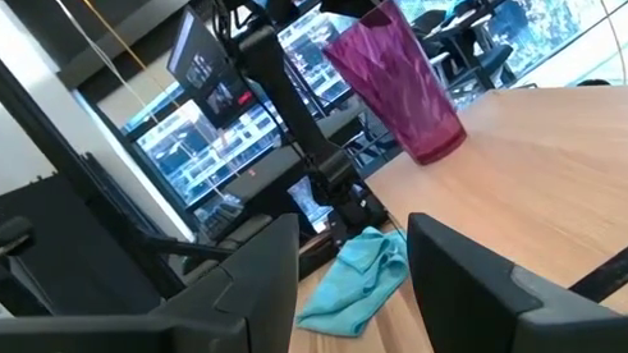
Length of the straight line joining pixel column 97, row 117 and pixel column 123, row 152? Give it in m. Reply in plain English.
Around 0.38m.
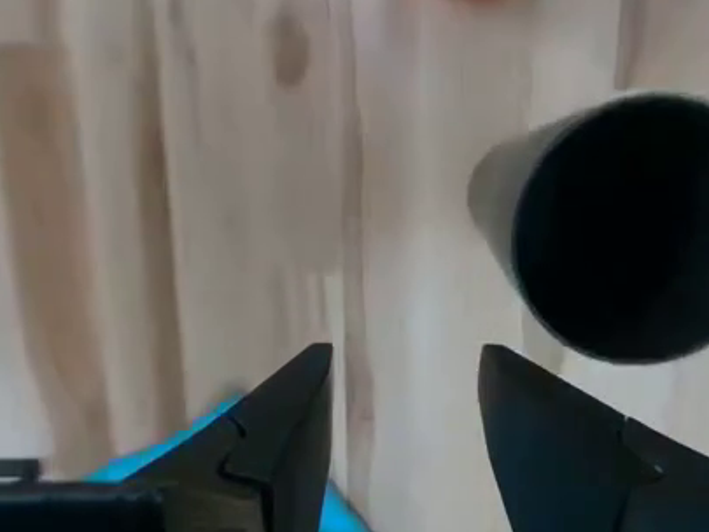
Length of the straight line joining pixel column 403, row 251 and pixel column 259, row 128? Give it in m. Reply in plain English.
Around 0.10m.
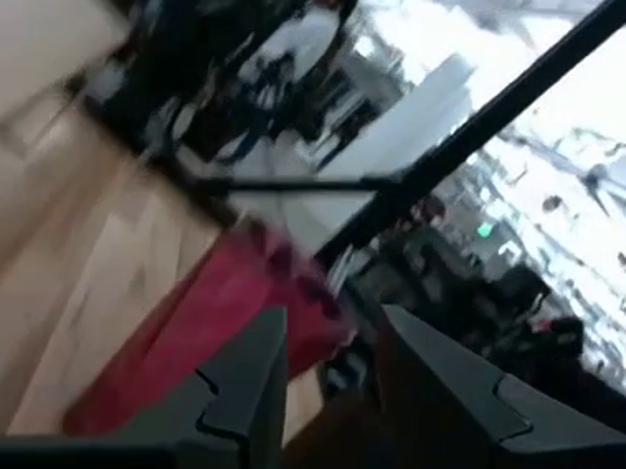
Length of the straight line joining pixel column 623, row 177 and pixel column 488, row 56? Give it in m. Reply in plain English.
Around 1.59m.
